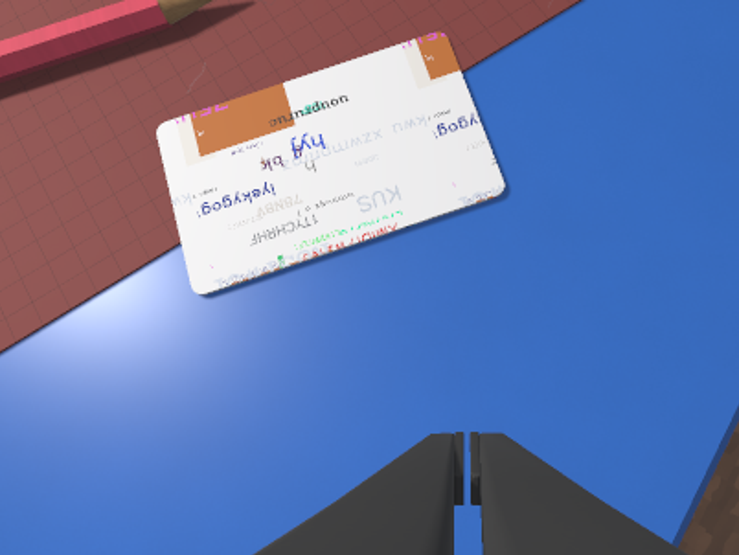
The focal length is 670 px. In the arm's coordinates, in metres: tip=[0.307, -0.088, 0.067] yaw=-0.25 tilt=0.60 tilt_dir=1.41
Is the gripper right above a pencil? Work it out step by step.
Pencil: pixel (22, 56)
Spot straight below the gripper: (478, 464)
Offset right in the picture ~ -0.127 m
Offset up in the picture ~ 0.114 m
Picture right, in the arm's axes = (cos(yaw), sin(yaw)) = (cos(-0.25), sin(-0.25)) = (0.969, -0.247)
Picture up, in the arm's axes = (-sin(yaw), cos(yaw)) = (0.247, 0.969)
Move = offset right * picture right + offset up * picture up = -0.127 * (0.969, -0.247) + 0.114 * (0.247, 0.969) = (-0.095, 0.142) m
Goal = tip + move = (0.307, -0.088) + (-0.095, 0.142) = (0.212, 0.054) m
Distance to move = sqrt((-0.095)**2 + 0.142**2) = 0.171 m
Lined up (within 0.02 m)? 0.171 >= 0.02, so no
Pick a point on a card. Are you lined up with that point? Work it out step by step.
Card: pixel (326, 162)
Spot straight below the gripper: (478, 464)
Offset right in the picture ~ -0.040 m
Offset up in the picture ~ 0.081 m
Picture right, in the arm's axes = (cos(yaw), sin(yaw)) = (cos(-0.25), sin(-0.25)) = (0.969, -0.247)
Picture up, in the arm's axes = (-sin(yaw), cos(yaw)) = (0.247, 0.969)
Move = offset right * picture right + offset up * picture up = -0.040 * (0.969, -0.247) + 0.081 * (0.247, 0.969) = (-0.019, 0.088) m
Goal = tip + move = (0.307, -0.088) + (-0.019, 0.088) = (0.288, 0.000) m
Distance to move = sqrt((-0.019)**2 + 0.088**2) = 0.090 m
Lined up (within 0.02 m)? 0.090 >= 0.02, so no
